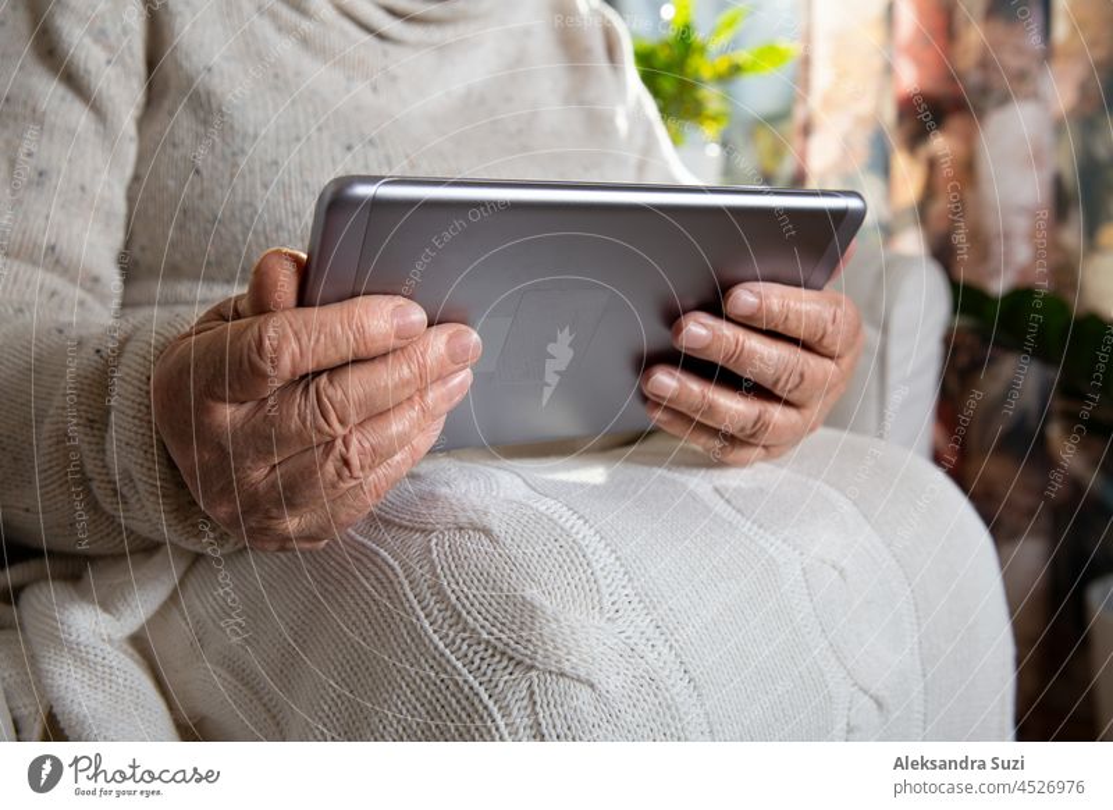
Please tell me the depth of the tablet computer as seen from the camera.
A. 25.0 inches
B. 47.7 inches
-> A.
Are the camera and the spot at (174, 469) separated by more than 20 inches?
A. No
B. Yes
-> B.
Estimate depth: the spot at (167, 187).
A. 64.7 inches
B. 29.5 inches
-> B.
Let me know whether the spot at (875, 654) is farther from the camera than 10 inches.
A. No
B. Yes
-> B.
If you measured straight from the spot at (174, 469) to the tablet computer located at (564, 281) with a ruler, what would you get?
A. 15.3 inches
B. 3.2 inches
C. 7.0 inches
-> C.
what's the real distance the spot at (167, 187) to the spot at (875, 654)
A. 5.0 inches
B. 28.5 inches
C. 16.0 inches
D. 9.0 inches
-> C.
